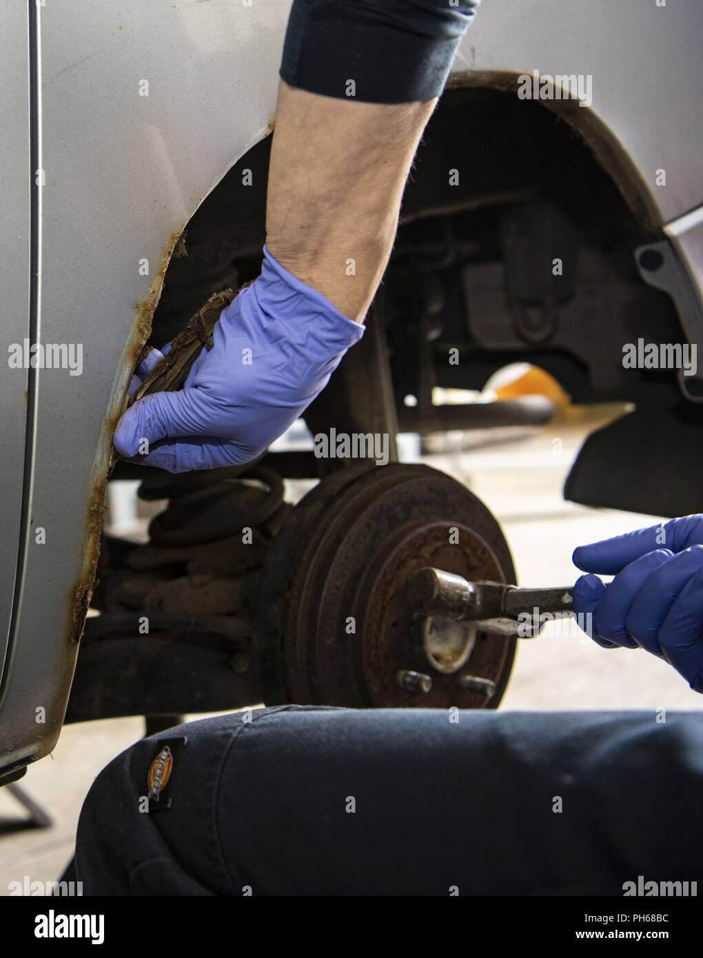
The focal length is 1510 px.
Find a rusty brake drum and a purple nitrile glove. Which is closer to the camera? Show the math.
Rusty brake drum: pixel (367, 594), depth: about 142.6 cm
Purple nitrile glove: pixel (242, 378), depth: about 114.4 cm
Comparison: 114.4 < 142.6
Answer: purple nitrile glove
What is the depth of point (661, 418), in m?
1.771
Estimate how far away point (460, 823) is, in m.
0.935
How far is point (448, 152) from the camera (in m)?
1.512
